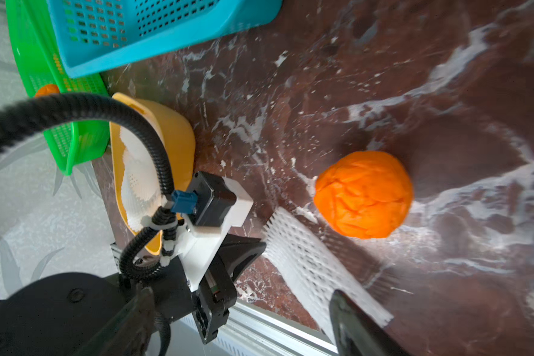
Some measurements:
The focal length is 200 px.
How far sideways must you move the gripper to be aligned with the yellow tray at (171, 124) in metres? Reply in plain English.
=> I need to move sideways to line up with the yellow tray at (171, 124), and the move is 0.095 m to the left.
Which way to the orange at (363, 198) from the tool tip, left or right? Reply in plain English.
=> To reach the orange at (363, 198), the hand has to go right.
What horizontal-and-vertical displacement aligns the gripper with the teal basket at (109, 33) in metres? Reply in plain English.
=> To face the teal basket at (109, 33) head-on, the hand should translate 0.213 m to the left and 0.141 m up.
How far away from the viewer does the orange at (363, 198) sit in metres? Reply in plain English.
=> The camera depth at the orange at (363, 198) is 0.140 m.
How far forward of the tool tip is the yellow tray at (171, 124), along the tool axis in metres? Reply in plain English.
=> Looking down the gripper's axis, the fingertips are behind the yellow tray at (171, 124) by 0.215 m.
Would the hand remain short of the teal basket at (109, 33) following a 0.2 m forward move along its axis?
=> Yes.
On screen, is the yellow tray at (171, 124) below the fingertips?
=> No.
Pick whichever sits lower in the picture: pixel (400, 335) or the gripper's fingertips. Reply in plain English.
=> In the picture, pixel (400, 335) appears lower than the gripper's fingertips.
